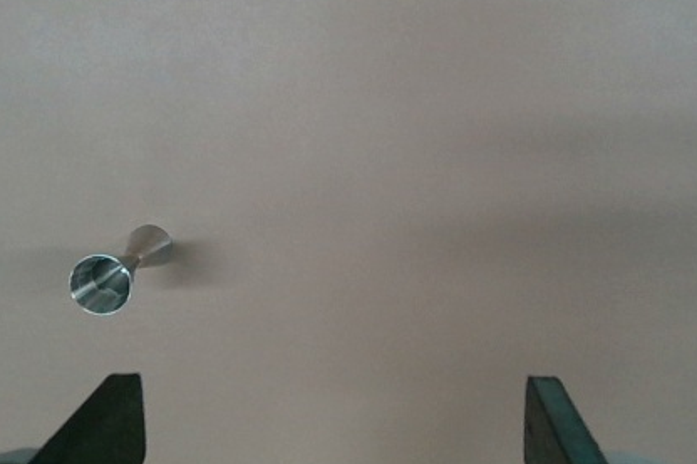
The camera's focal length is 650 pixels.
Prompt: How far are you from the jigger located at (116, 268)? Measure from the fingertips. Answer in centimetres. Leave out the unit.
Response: 40.7

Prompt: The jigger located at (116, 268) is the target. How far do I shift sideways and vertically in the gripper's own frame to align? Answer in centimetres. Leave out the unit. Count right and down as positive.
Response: (-19.8, 4.8)

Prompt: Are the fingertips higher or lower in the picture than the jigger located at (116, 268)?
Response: lower

